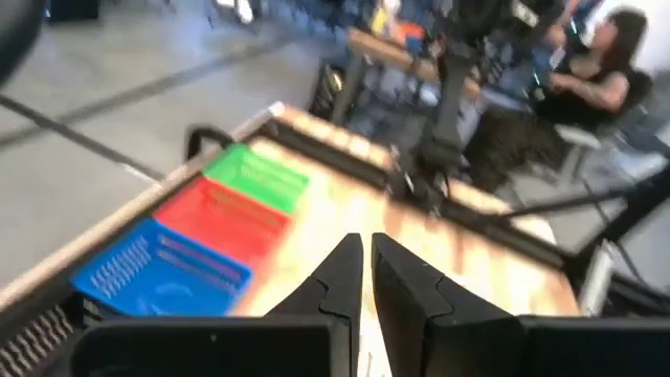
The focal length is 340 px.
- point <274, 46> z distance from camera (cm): 384.2
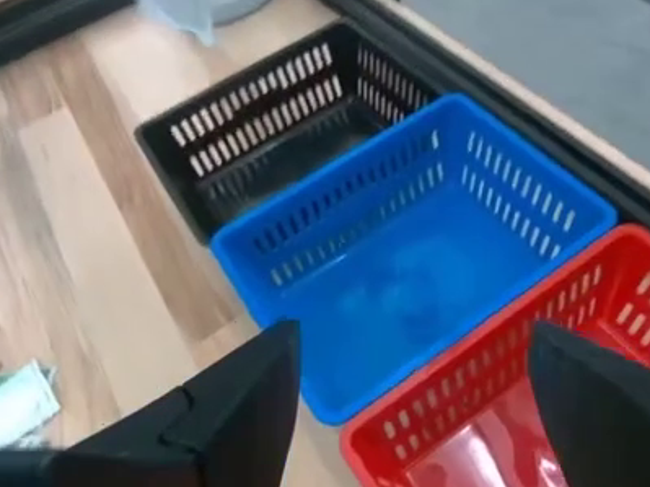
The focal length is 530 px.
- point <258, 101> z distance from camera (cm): 34.5
